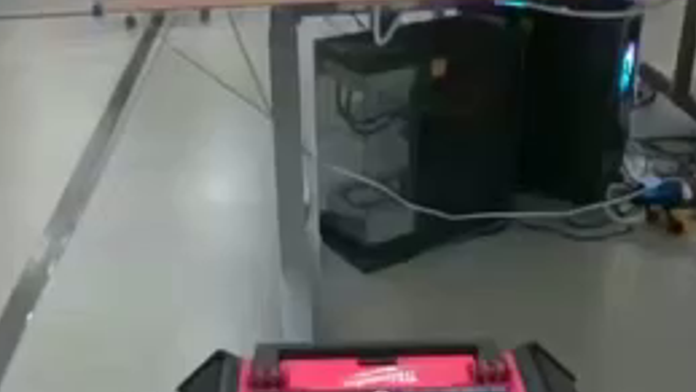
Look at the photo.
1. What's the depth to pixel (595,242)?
2282 mm or so.
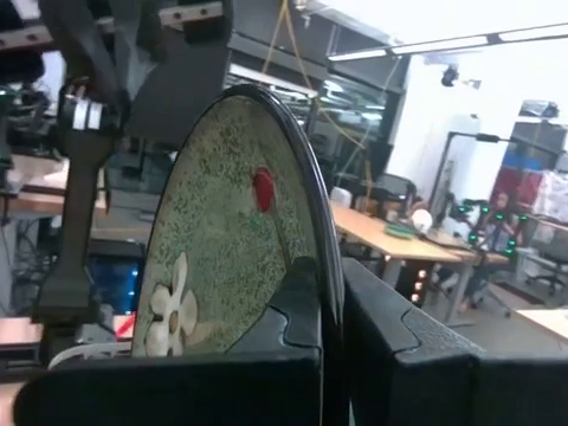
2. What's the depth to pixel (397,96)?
4986 mm or so.
